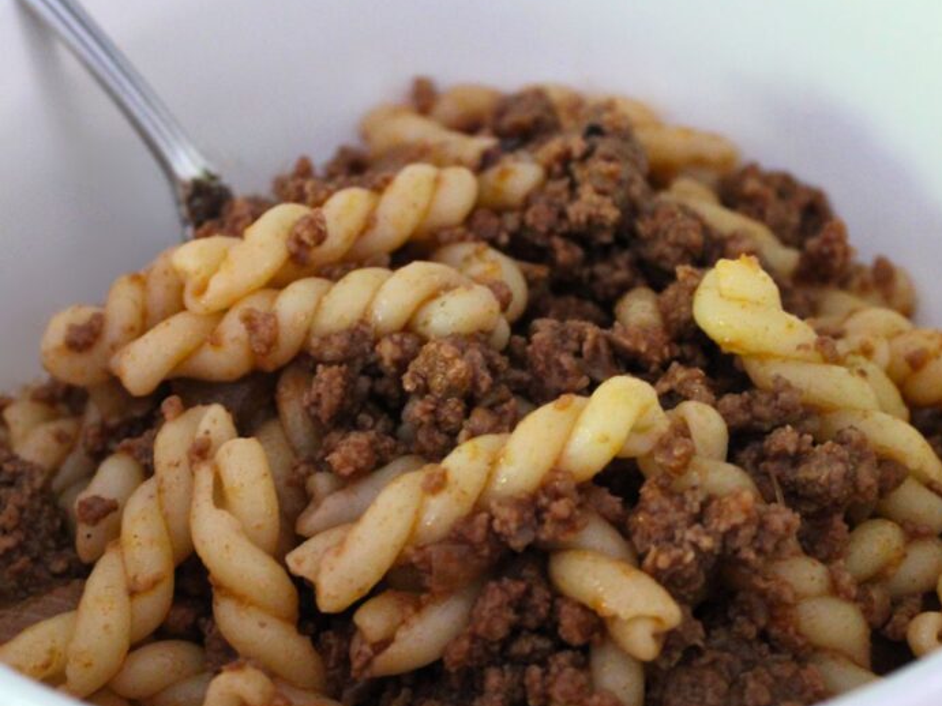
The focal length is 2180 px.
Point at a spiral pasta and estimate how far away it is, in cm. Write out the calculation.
Position in the image: (308, 322)
Edge pixels: (112, 360), (488, 289)
Size in pixels = sqrt((488 - 112)^2 + (360 - 289)^2) = 383 px
Real size ≈ 4.7 cm
Depth = focal length * real size / size in pixels = 2180 * 4.7 / 383 = 26.8 cm
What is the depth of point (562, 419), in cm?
24.5
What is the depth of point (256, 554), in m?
0.247
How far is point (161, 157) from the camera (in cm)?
31.8
